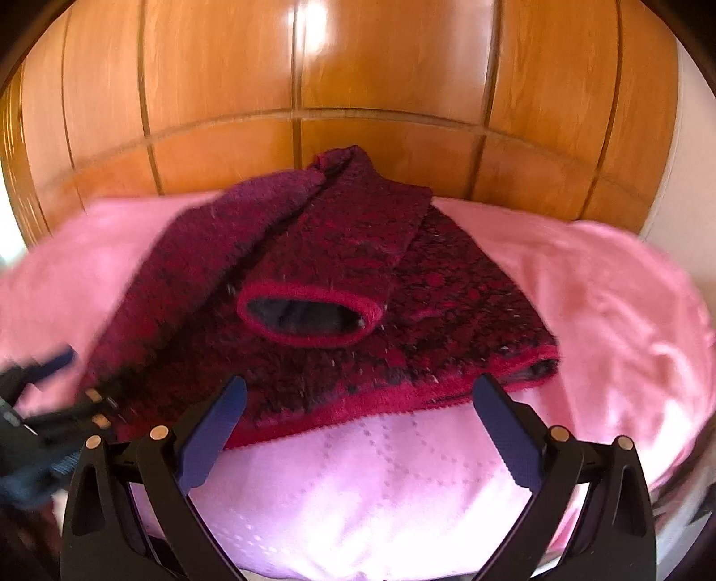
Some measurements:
Tell me if the spot at pixel column 418, row 529 is farther away than the spot at pixel column 529, row 199.
nope
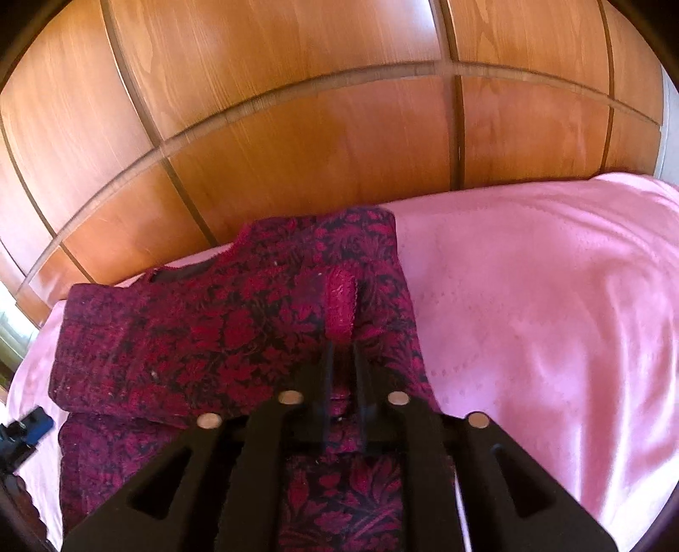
Tell me if the spot at pixel column 296, row 299 is farther away than the spot at pixel column 545, row 235.
nope
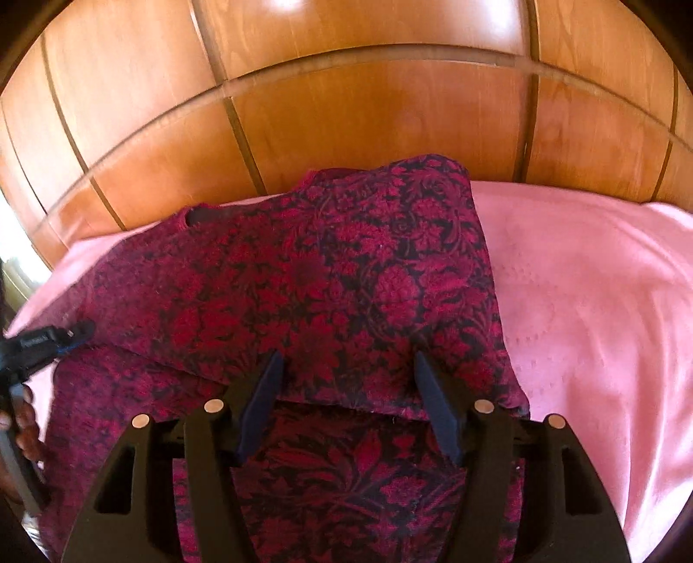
Tell me if the spot at pixel column 404, row 91 is farther away than the spot at pixel column 443, row 285.
yep
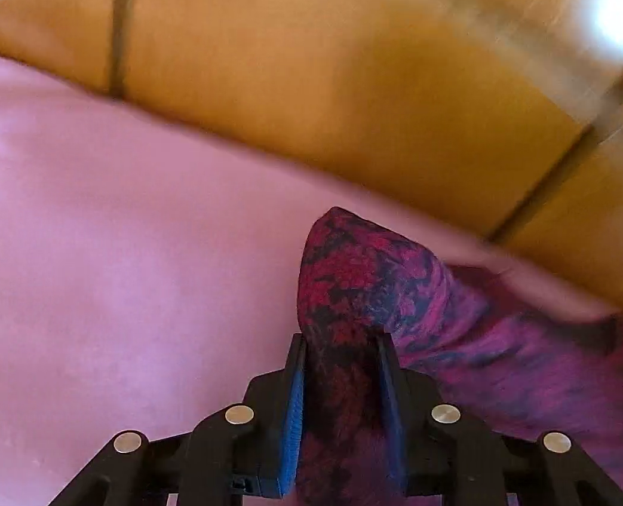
Tell me if the spot at pixel column 583, row 198 is farther away than the spot at pixel column 377, row 408.
yep
